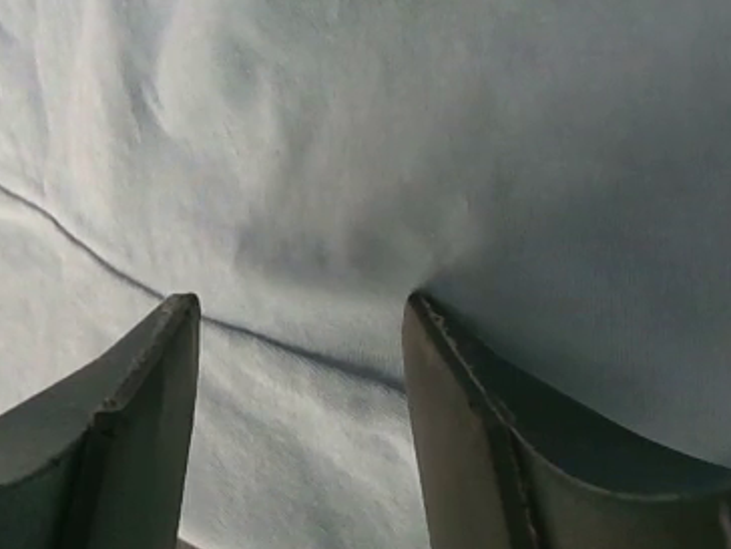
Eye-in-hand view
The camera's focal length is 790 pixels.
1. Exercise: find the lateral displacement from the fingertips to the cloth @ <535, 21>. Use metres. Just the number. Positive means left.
-0.036
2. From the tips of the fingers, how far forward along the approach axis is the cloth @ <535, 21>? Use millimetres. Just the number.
16
